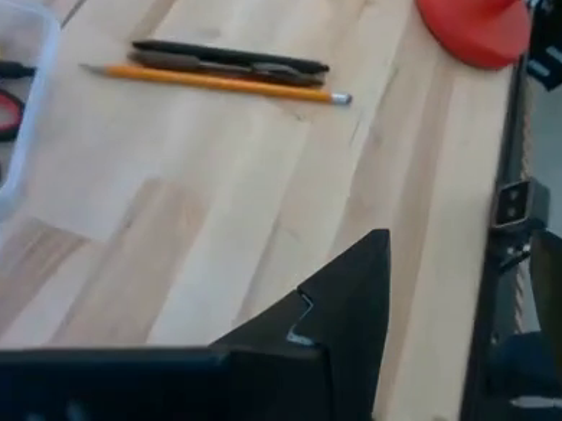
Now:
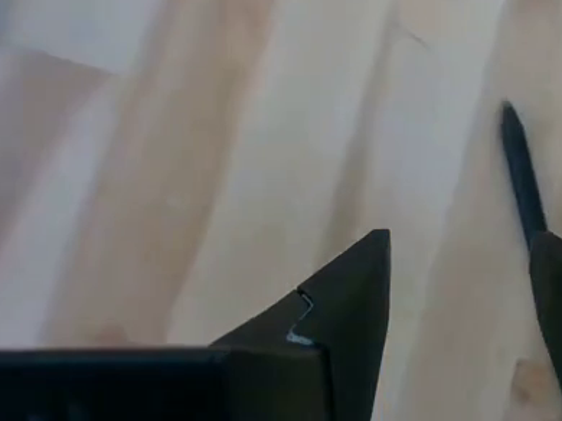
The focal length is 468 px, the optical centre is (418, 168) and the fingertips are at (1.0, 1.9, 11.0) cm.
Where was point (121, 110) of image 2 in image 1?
[96, 264]
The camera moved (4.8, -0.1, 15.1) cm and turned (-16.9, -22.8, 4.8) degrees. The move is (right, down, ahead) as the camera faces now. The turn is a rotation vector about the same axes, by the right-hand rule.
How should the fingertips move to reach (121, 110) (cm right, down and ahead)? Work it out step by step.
Same point in image 1: (96, 264)
Lens distortion: small
Corrected for the turn = (96, 264) rotated by (16.9, 22.8, -4.8) degrees = (327, 134)
Disparity in x = 327 - 121 = 206 px
Pixels from centre = 327 - 418 = -91 px
Depth = (focal length * move right - pixels from centre * move ahead) / disparity = (468 * 4.8 - (-91) * 15.1) / 206 = (2246.4 - (-1374.1)) / 206 = 3620.5 / 206 = 17.6 cm
Right of the camera = (x - centre x) * depth / focal length = (121 - 418) * 17.6 / 468 = -11.2 cm
Down from the camera = (y - centre y) * depth / focal length = (110 - 168) * 17.6 / 468 = -2.2 cm
Offset = (right, down, depth) - fingertips = (-11.2, -2.2, 17.6) - (1.0, 1.9, 11.0) = (-12.2, -4.1, 6.6) cm
Between the fingers? no
